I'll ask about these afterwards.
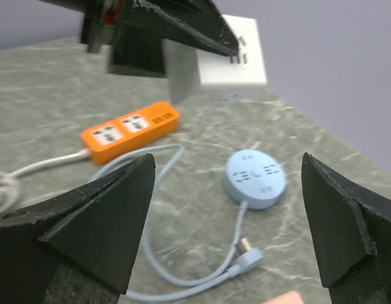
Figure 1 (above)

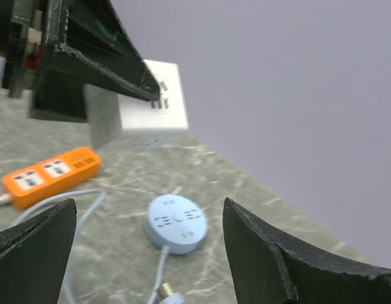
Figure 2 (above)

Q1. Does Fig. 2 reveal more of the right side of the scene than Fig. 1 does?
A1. Yes

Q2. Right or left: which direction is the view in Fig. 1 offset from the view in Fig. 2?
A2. Left

